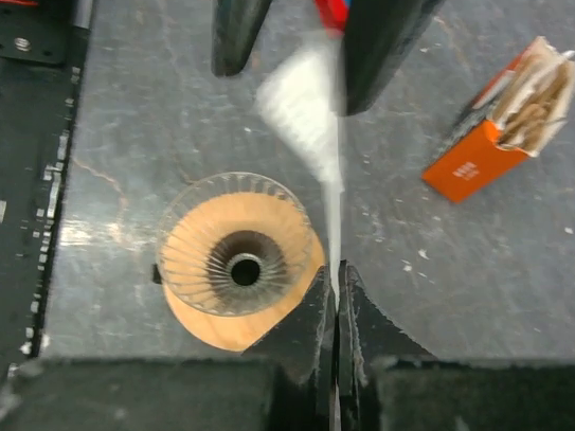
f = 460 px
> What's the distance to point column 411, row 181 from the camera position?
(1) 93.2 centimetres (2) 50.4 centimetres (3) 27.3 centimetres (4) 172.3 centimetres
(2)
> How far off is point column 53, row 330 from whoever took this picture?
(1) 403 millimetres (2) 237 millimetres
(1)
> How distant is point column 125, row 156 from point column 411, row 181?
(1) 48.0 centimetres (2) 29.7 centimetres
(2)
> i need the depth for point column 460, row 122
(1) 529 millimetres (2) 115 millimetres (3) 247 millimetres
(1)
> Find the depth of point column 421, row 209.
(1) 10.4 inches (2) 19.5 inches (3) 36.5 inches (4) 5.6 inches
(2)
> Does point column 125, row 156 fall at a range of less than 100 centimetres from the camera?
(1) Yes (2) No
(1)
